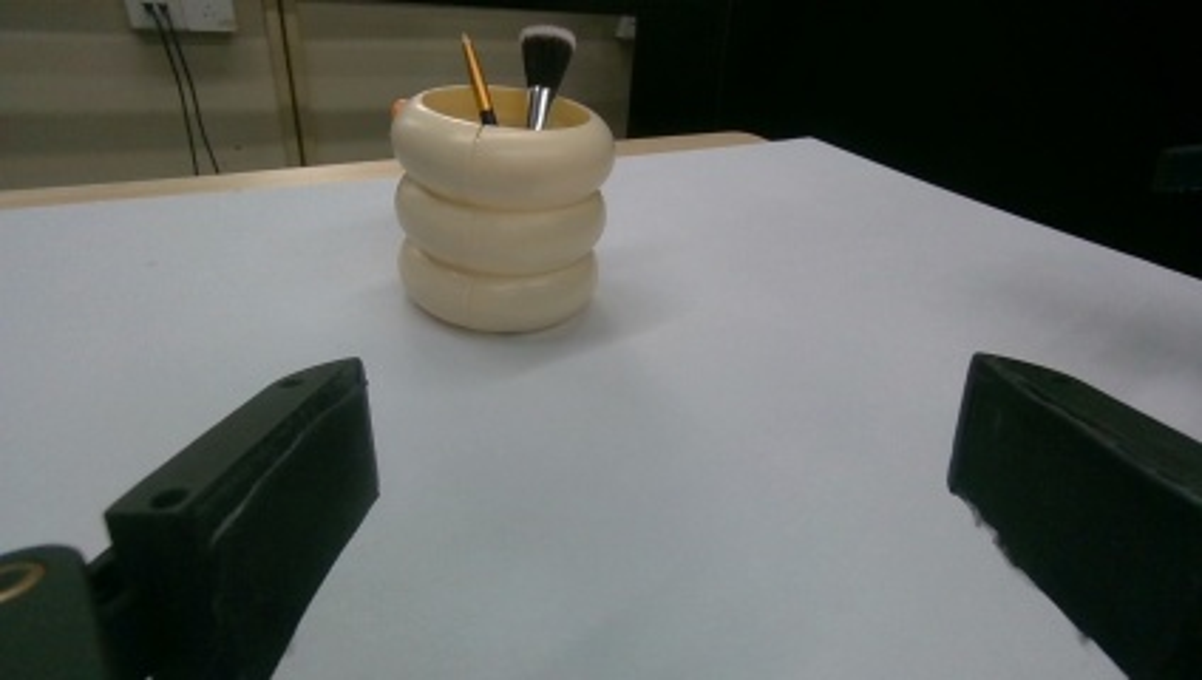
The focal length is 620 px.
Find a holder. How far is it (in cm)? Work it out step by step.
Pixel: (503, 208)
Endpoints: (395, 208), (602, 208)
Apparent span = 602 - 395 = 207 px
Actual span ~ 9.6 cm
Distance = focal length * actual span / apparent span = 620 * 9.6 / 207 = 28.8 cm
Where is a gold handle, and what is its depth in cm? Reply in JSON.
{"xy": [477, 80], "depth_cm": 30.4}
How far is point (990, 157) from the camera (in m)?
0.979
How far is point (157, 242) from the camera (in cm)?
33.7
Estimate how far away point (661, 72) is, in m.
1.449
